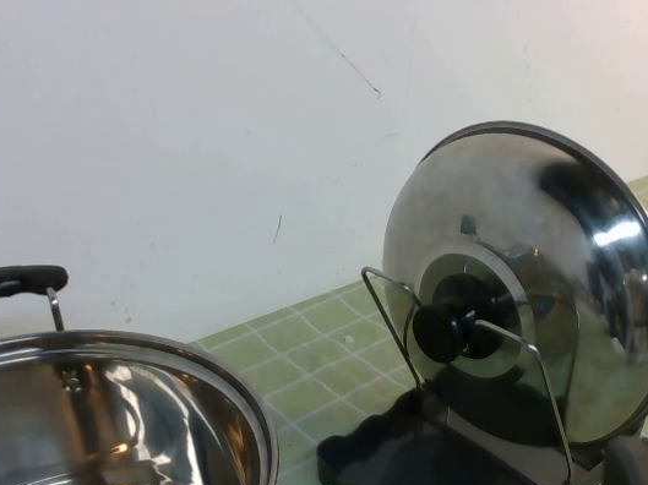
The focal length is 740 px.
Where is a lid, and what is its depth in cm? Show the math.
Pixel: (515, 232)
Endpoints: (457, 133), (601, 439)
Size in the image = √((601 - 457)² + (439 - 133)²) = 338 px
Actual size ≈ 20.0 cm
Distance from the camera = focal length × actual size / size in the image = 740 × 20.0 / 338 = 43.8 cm
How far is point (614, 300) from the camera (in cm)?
39.8
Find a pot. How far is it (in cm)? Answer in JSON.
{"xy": [131, 447], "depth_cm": 45.9}
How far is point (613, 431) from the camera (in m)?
0.44
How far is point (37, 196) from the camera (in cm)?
49.9
